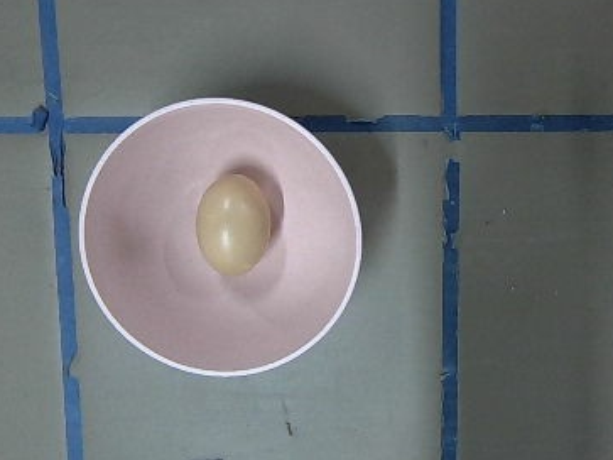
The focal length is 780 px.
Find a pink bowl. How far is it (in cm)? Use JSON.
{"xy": [210, 322], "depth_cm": 45.8}
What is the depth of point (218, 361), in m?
0.431
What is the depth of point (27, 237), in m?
0.485
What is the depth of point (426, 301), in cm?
49.1
